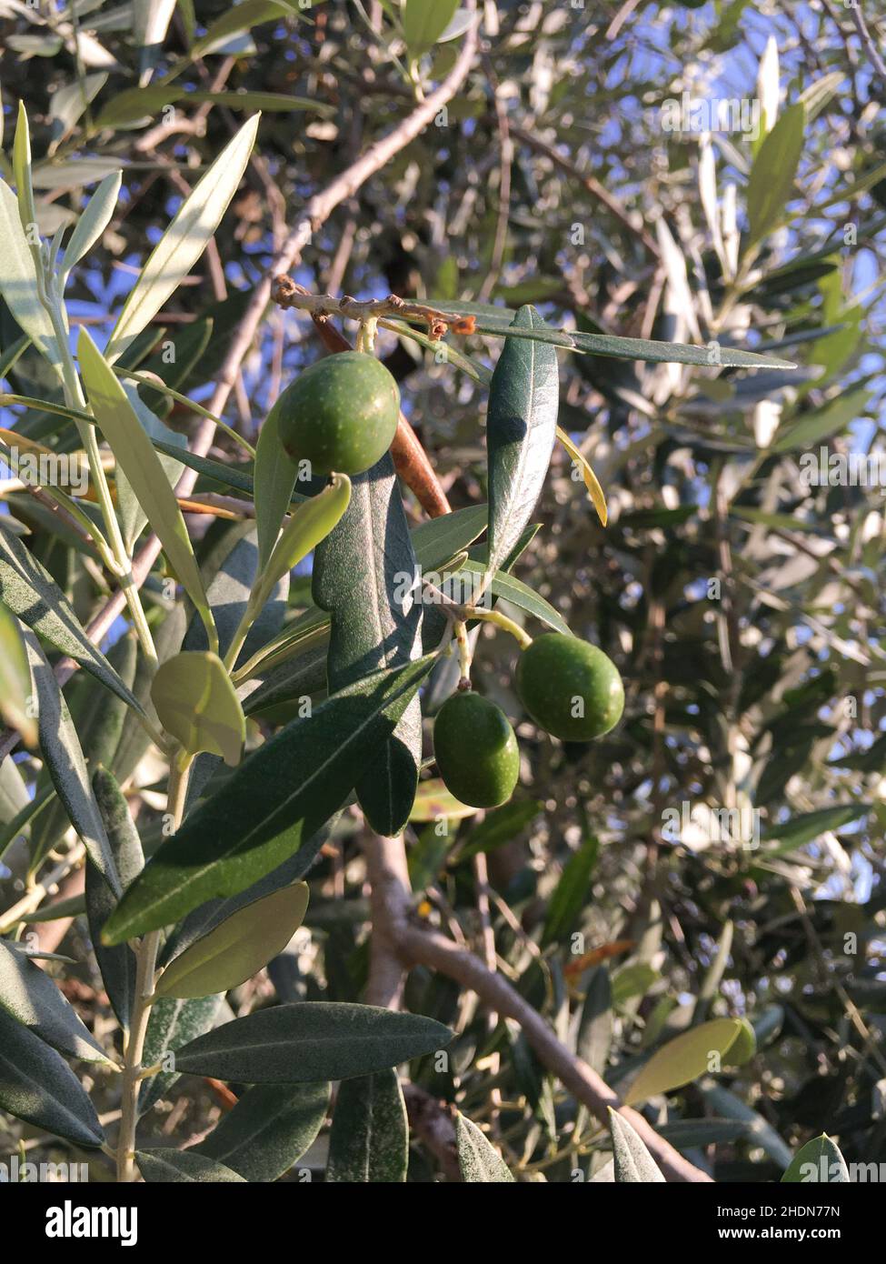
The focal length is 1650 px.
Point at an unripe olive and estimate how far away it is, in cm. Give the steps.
Position in the image: (339, 414)
Edge pixels: (290, 456), (390, 373)
Apparent size = √((390 − 290)² + (456 − 373)²) = 130 px
Actual size ≈ 1.9 cm
Depth = focal length × actual size / apparent size = 1650 × 1.9 / 130 = 24.1 cm
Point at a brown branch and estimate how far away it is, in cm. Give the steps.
Position in the image: (495, 998)
Edge pixels: (364, 853), (708, 1179)
Apparent size = √((708 − 364)² + (1179 − 853)²) = 474 px
Actual size ≈ 11.4 cm
Depth = focal length × actual size / apparent size = 1650 × 11.4 / 474 = 39.7 cm
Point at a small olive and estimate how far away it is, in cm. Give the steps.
Position in the image: (475, 751)
Edge pixels: (458, 693), (493, 807)
Apparent size = √((493 − 458)² + (807 − 693)²) = 119 px
Actual size ≈ 1.9 cm
Depth = focal length × actual size / apparent size = 1650 × 1.9 / 119 = 26.3 cm
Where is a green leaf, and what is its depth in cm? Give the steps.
Position in the image: (373, 628)
Edge pixels: (365, 473), (392, 833)
Apparent size = √((392 − 365)² + (833 − 473)²) = 361 px
Actual size ≈ 5.5 cm
Depth = focal length × actual size / apparent size = 1650 × 5.5 / 361 = 25.1 cm
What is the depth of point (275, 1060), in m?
0.27
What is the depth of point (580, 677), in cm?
26.1
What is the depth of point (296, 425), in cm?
23.7
